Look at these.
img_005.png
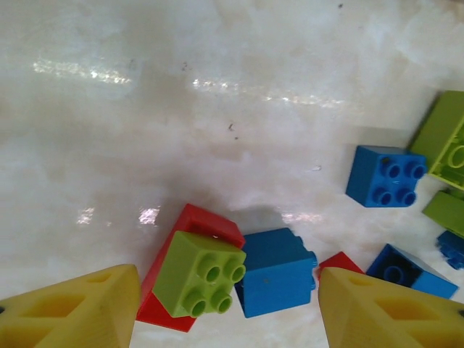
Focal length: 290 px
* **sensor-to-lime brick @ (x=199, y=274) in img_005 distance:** 123 millimetres.
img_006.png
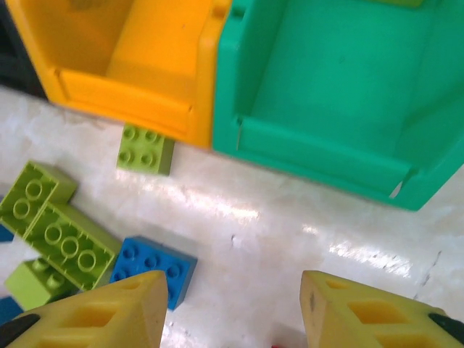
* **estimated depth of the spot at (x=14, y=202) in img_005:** 136 millimetres.
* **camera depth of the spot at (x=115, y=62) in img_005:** 125 millimetres.
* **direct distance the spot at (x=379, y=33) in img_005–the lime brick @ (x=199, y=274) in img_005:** 150 millimetres.
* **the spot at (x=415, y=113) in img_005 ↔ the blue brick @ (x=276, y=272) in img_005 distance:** 126 millimetres.
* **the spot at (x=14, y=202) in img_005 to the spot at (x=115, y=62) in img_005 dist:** 83 millimetres.
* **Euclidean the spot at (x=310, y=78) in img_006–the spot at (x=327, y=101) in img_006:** 20 millimetres.
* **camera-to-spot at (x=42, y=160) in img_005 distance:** 132 millimetres.
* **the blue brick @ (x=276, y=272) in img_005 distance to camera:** 149 millimetres.
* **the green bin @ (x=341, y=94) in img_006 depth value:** 193 millimetres.
